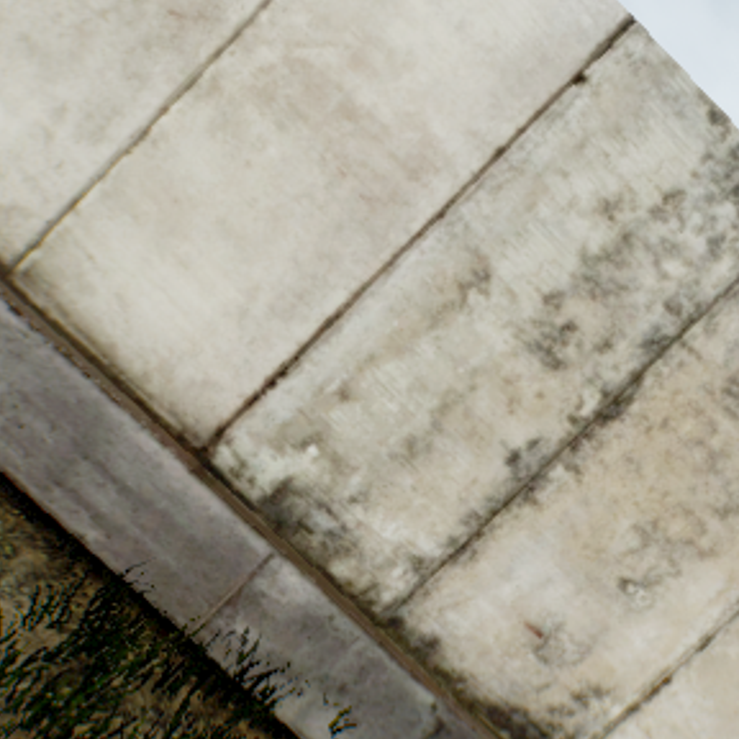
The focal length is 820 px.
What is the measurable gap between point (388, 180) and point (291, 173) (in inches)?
17.9

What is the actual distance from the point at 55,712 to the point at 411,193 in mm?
2564

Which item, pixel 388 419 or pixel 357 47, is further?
pixel 388 419

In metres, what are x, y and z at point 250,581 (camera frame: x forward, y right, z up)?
(4.40, -0.53, -1.00)

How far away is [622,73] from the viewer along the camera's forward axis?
11.5 ft

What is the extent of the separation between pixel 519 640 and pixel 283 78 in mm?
2977

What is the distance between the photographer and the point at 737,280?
3.65m

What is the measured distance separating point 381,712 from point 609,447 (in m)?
1.76

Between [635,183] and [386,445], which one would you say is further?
[386,445]

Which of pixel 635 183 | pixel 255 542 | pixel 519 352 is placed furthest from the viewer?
pixel 255 542

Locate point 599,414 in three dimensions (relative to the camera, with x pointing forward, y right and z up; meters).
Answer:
(3.93, 1.13, -0.21)

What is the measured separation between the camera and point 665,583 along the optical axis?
4090 mm

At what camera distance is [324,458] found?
422cm

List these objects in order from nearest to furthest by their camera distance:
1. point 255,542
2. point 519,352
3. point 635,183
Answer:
point 635,183 < point 519,352 < point 255,542

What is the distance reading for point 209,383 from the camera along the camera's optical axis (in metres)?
4.22

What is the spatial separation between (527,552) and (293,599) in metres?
1.17

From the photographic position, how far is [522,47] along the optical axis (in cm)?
355

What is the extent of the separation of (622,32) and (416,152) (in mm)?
1103

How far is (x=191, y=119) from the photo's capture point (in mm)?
3901

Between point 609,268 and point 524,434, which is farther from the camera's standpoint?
point 524,434

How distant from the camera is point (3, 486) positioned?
466 centimetres

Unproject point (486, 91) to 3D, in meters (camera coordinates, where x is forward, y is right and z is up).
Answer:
(3.63, 0.54, 1.29)

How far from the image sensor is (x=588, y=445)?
3.98 meters
